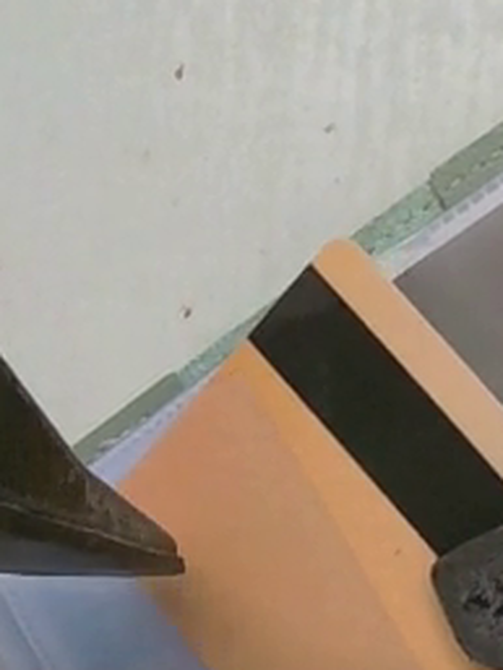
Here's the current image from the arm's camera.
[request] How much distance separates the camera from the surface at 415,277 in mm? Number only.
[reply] 149
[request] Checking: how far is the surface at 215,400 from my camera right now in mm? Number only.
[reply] 153
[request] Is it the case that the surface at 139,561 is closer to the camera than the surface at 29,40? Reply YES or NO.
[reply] YES
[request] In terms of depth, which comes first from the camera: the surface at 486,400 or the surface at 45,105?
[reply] surface at 486,400
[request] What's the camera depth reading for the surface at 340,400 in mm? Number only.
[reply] 147
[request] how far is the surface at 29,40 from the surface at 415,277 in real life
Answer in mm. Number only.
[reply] 72
